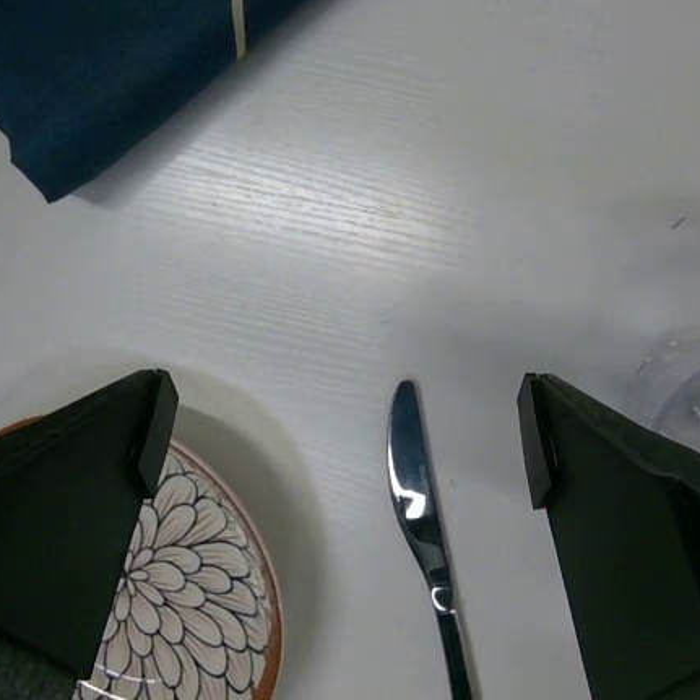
The lateral shift required before the jaws line up with the plate seen at x=200, y=587 is 0.085 meters left.
The axial distance from the jaws to the knife seen at x=414, y=505 is 0.048 meters.
Seen from the camera, the plate seen at x=200, y=587 lies at a depth of 0.342 meters.
Horizontally, the knife seen at x=414, y=505 is offset from the gripper to the right.
